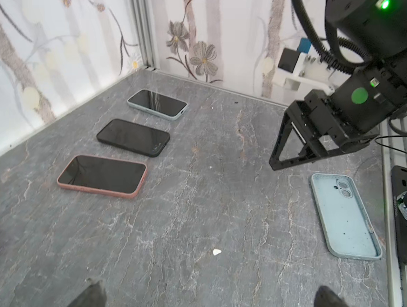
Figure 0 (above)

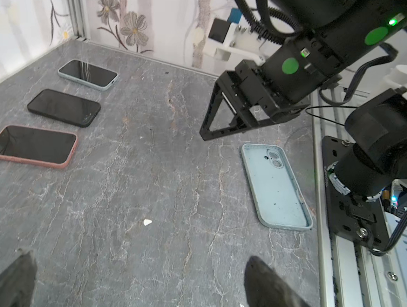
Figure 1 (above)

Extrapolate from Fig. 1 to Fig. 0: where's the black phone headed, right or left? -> right
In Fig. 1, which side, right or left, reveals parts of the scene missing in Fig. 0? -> right
